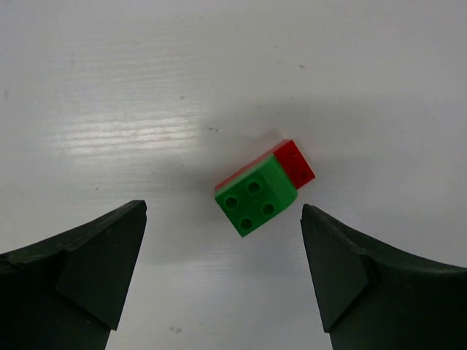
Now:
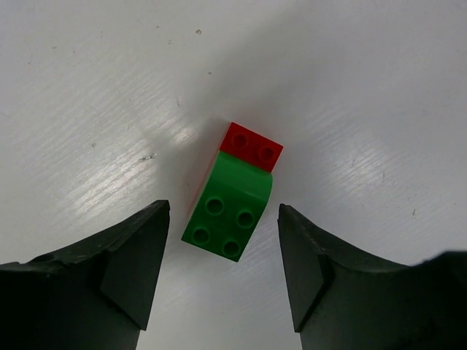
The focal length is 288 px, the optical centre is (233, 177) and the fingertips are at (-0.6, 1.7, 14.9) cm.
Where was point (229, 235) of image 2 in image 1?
[250, 214]
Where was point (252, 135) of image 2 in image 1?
[300, 157]
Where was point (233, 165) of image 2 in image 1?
[277, 168]
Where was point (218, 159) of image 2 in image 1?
[269, 159]
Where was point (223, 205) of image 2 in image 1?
[259, 190]
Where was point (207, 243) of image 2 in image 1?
[231, 211]
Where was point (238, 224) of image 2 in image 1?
[262, 210]
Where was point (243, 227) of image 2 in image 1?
[264, 214]
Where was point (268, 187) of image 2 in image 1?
[293, 197]
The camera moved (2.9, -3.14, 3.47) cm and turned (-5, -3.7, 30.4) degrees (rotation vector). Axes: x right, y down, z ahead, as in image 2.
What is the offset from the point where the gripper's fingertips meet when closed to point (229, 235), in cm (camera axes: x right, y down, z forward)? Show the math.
Match in image 1: (250, 214)
Lens distortion: small
With the camera's turn undone = (250, 214) rotated by (5, 3.7, -30.4) degrees = (278, 171)
Shift in y = 171 - 235 = -64 px
Pixels from centre = 171 - 177 = -6 px
Depth = (focal length · move down - pixels from centre · move ahead) / shift = (288 · (-3.14) - (-6) · 3.47) / (-64) = (-904.32 - (-20.82)) / (-64) = -883.5 / (-64) = 13.8 cm
Right of the camera = (x - centre x) · depth / focal length = (229 - 233) · 13.8 / 288 = -0.2 cm
Down from the camera = (y - centre y) · depth / focal length = (235 - 177) · 13.8 / 288 = 2.8 cm
From the fingertips = (right, down, depth) - fingertips = (-0.2, 2.8, 13.8) - (-0.6, 1.7, 14.9) = (0.4, 1.1, -1.1) cm
Between the fingers? yes
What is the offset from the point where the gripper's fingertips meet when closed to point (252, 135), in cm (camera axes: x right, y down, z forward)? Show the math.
Match in image 1: (300, 157)
Lens distortion: small
With the camera's turn undone = (300, 157) rotated by (5, 3.7, -30.4) degrees = (294, 95)
Shift in x = 294 - 252 = 42 px
Pixels from centre = 294 - 233 = 61 px
Depth = (focal length · move right - pixels from centre · move ahead) / shift = (288 · 2.9 - 61 · 3.47) / 42 = (835.2 - 211.67) / 42 = 623.53 / 42 = 14.8 cm
Right of the camera = (x - centre x) · depth / focal length = (252 - 233) · 14.8 / 288 = 1.0 cm
Down from the camera = (y - centre y) · depth / focal length = (135 - 177) · 14.8 / 288 = -2.2 cm
From the fingertips = (right, down, depth) - fingertips = (1.0, -2.2, 14.8) - (-0.6, 1.7, 14.9) = (1.6, -3.9, -0.1) cm
Between the fingers? no
